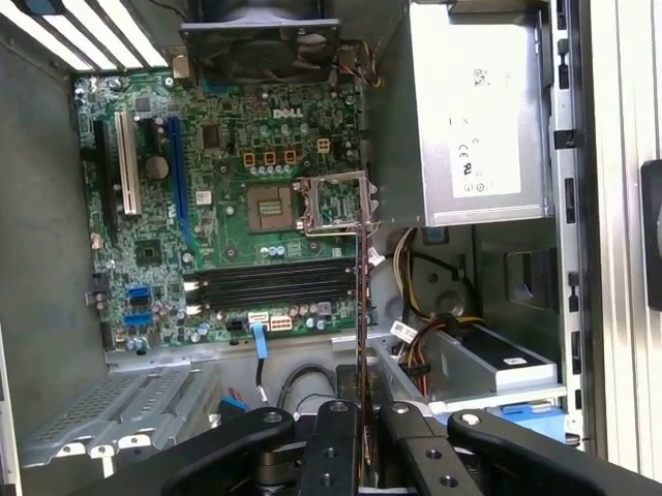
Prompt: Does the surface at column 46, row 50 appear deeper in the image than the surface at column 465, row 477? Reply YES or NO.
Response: YES

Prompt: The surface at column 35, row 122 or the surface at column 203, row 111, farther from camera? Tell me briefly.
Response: Looks like the surface at column 203, row 111.

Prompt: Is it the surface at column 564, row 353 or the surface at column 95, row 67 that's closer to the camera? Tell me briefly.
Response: The nearer one is the surface at column 564, row 353.

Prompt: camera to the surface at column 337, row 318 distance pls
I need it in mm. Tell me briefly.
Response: Depth: 383 mm.

